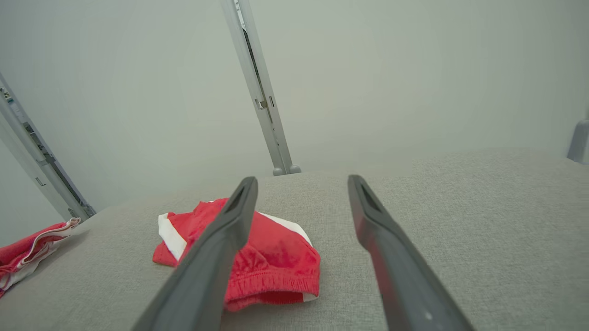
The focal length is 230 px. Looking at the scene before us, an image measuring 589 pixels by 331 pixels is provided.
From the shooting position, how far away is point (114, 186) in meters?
1.034

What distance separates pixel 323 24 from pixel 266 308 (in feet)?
2.279

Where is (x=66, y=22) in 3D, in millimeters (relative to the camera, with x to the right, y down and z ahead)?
(-801, -501, 743)

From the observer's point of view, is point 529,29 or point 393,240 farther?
point 529,29

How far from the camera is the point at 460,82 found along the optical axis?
0.651m

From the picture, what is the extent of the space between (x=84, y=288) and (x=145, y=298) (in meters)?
0.133

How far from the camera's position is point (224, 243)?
0.247 ft

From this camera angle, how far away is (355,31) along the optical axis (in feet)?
2.091

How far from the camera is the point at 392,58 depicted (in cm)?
65.1

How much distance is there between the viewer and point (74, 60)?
2.622 feet

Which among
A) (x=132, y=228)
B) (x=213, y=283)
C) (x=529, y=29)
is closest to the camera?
(x=213, y=283)

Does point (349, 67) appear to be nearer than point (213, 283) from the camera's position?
No

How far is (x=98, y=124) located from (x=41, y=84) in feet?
0.912

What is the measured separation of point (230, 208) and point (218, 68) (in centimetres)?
76.8

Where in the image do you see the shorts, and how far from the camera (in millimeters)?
(280, 257), 223 millimeters

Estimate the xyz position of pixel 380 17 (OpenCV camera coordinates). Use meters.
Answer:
(0.237, -0.406, 0.613)

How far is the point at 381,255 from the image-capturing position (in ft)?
0.237

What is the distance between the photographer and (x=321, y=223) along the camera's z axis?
32.2 centimetres
